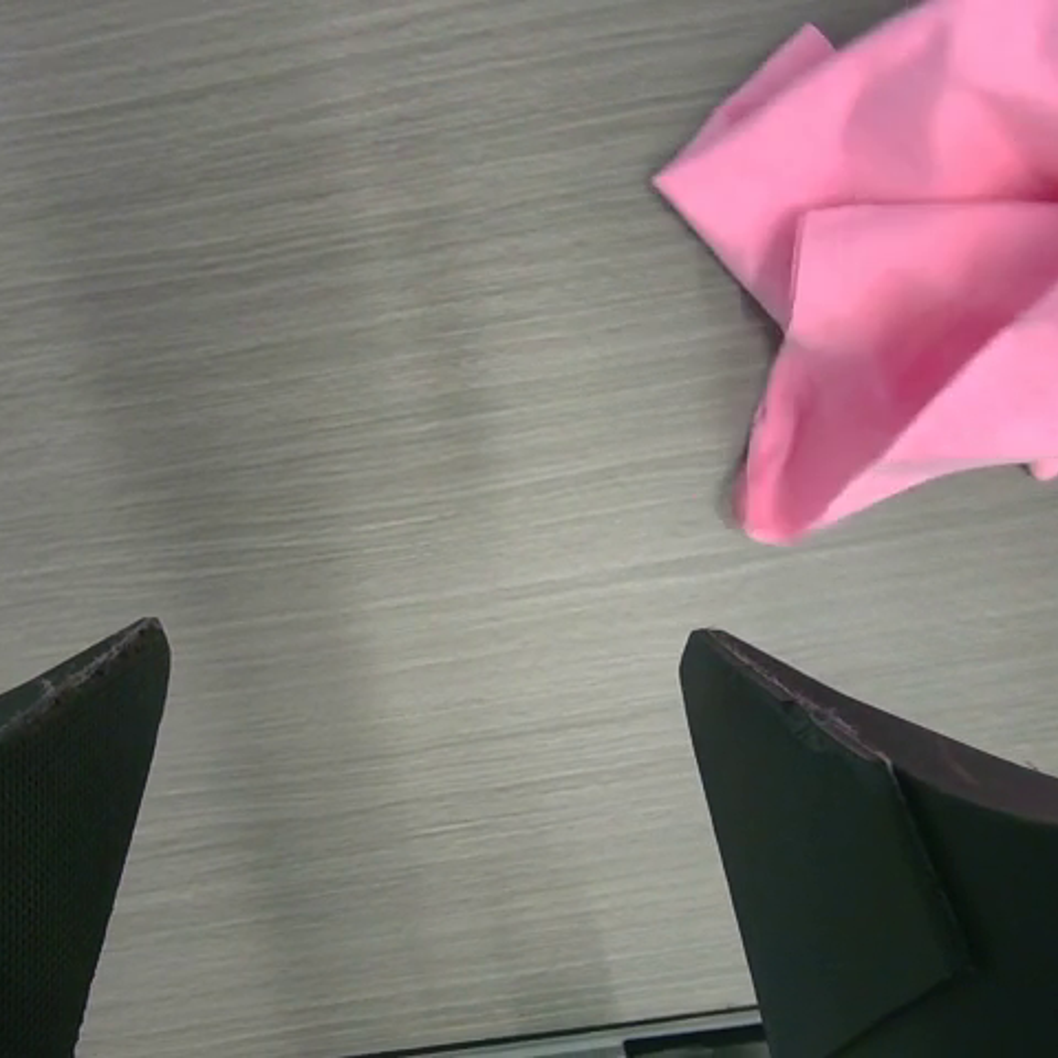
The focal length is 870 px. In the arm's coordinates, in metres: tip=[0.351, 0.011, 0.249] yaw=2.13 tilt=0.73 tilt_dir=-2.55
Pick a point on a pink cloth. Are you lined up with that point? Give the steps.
Pink cloth: at (926, 192)
Where the gripper would land, going straight down: (454, 498)
Error right in the image ≈ 0.184 m
Error up in the image ≈ 0.122 m
Image right, in the arm's axes = (cos(yaw), sin(yaw)) = (cos(2.13), sin(2.13)) = (-0.531, 0.848)
Image up, in the arm's axes = (-sin(yaw), cos(yaw)) = (-0.848, -0.531)
Move = error right · image right + error up · image up = 0.184 · (-0.531, 0.848) + 0.122 · (-0.848, -0.531) = (-0.201, 0.091) m
New position = tip + move = (0.351, 0.011) + (-0.201, 0.091) = (0.150, 0.102) m
Distance to move = √((-0.201)² + 0.091²) = 0.221 m
Lined up (within 0.02 m)? 0.221 ≥ 0.02, so no
